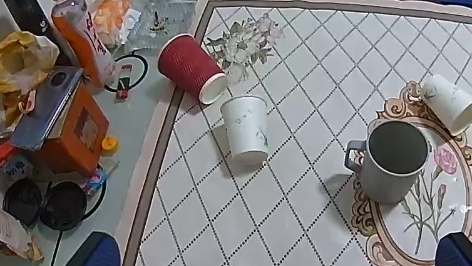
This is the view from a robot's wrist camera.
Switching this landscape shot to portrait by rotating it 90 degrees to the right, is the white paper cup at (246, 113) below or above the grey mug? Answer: above
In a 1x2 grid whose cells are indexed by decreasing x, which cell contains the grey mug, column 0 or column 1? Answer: column 0
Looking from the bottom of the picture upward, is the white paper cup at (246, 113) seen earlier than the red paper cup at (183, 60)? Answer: yes
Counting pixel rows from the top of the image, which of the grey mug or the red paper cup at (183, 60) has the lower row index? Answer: the red paper cup
